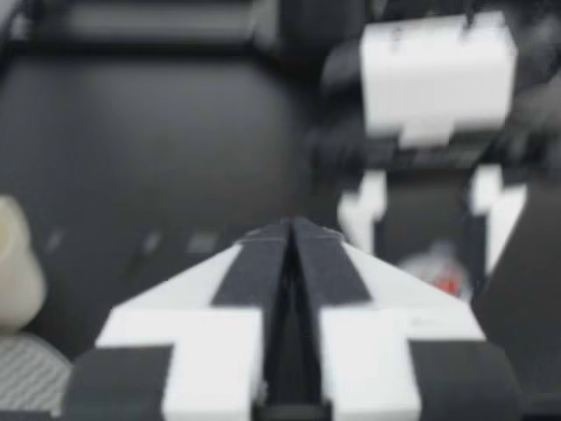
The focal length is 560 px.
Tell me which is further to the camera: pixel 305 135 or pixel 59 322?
pixel 305 135

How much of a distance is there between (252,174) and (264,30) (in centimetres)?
20.9

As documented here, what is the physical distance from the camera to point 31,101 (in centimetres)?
63.3

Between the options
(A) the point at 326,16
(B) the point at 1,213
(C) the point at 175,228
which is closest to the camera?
(B) the point at 1,213

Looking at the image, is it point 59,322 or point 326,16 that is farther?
point 326,16

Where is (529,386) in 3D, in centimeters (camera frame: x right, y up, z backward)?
(16.8, -13.1, -40.7)

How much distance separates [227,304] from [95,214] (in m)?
0.48

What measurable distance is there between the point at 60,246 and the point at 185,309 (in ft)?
1.53

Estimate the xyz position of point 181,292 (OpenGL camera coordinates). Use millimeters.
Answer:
(-15, -11, -75)

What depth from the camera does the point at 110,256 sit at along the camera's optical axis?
485 millimetres

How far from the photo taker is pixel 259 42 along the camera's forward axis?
0.65 metres

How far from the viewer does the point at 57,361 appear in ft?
1.30

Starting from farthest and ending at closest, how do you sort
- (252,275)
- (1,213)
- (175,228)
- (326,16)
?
(326,16), (175,228), (1,213), (252,275)

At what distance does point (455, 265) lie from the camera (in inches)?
18.78

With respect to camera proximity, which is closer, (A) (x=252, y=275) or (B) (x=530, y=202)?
(A) (x=252, y=275)

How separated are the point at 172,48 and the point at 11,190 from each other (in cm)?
25.2

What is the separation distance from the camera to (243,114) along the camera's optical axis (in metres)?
0.62

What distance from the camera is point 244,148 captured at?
1.899ft

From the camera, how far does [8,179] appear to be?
1.806 ft

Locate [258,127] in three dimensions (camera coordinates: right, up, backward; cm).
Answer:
(-4.3, 8.6, -60.2)

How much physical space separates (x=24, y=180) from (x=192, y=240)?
0.19 m

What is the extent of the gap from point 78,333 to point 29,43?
1.312 ft

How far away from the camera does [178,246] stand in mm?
492
